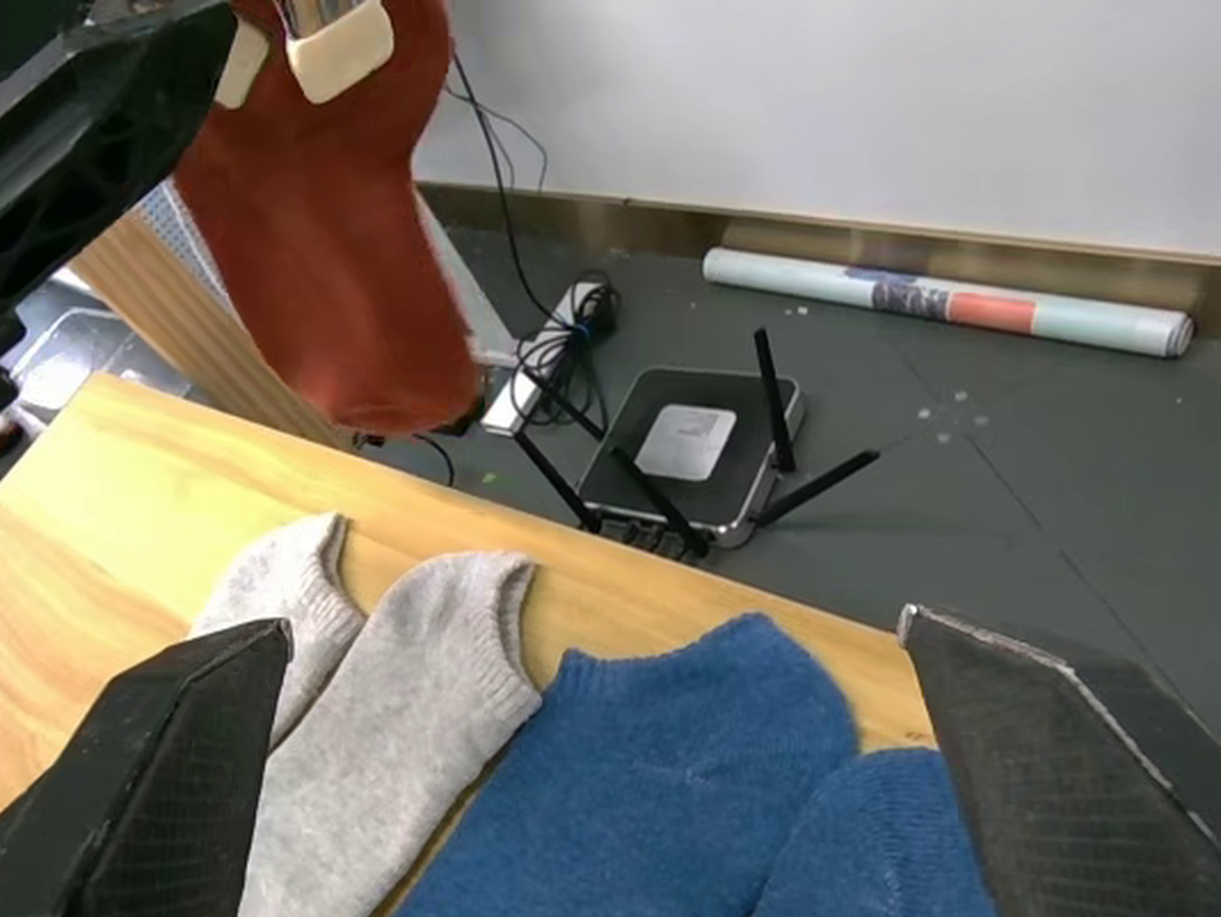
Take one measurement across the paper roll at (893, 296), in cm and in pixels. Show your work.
Actual size ≈ 60.8 cm
Opposite edges: (703, 270), (1193, 337)
Size in pixels = √((1193 − 703)² + (337 − 270)²) = 495 px
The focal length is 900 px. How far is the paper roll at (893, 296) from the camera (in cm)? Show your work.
Depth = focal length × actual size / size in pixels = 900 × 60.8 / 495 = 110.5 cm
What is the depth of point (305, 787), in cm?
31.9
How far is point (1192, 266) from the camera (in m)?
0.904
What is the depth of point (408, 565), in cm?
36.8
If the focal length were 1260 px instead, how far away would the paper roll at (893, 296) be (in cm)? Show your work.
Depth = focal length × actual size / size in pixels = 1260 × 60.8 / 495 = 154.8 cm
